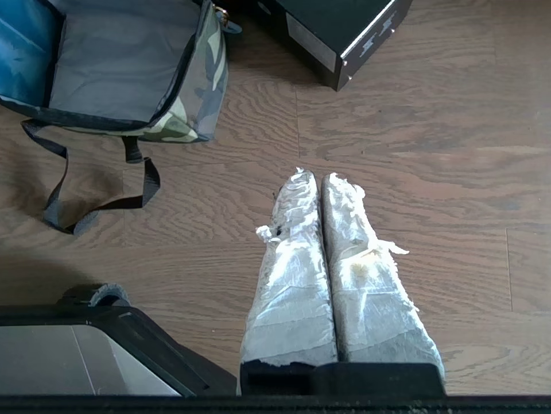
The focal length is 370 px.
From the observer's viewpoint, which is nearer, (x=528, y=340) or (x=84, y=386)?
(x=84, y=386)

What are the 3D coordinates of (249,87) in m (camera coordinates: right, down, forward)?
(-0.042, -0.194, 0.608)

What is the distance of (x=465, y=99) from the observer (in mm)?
571

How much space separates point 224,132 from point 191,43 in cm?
16.8

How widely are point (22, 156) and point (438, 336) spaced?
0.742 metres

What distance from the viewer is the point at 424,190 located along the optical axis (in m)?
0.570

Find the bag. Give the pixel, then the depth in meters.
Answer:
(198, 92), 0.510 meters

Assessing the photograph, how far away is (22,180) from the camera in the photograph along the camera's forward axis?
2.109 feet

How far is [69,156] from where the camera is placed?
63.6 cm

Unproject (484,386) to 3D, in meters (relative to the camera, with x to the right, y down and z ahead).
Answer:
(0.319, 0.273, 0.554)

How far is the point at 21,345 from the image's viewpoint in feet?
1.266

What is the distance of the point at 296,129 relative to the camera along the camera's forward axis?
0.597 meters

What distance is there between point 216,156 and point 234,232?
12.6 centimetres

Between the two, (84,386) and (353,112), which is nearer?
(84,386)

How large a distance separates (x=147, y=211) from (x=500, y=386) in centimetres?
61.6

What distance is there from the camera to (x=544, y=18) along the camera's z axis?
0.564 meters

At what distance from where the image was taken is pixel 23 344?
38.6 cm
